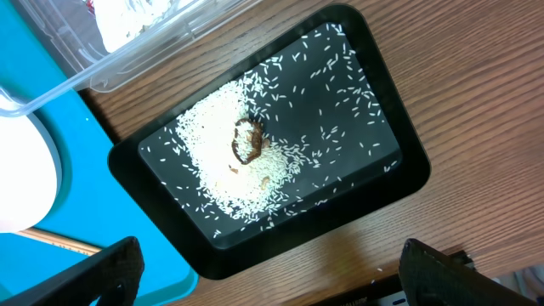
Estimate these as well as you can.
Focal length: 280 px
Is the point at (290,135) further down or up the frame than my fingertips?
up
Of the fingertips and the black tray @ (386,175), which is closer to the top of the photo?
the black tray @ (386,175)
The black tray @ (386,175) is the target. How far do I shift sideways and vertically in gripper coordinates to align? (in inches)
right by 4.9 in, then down by 3.0 in
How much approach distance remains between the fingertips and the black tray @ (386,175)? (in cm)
~18.9 cm
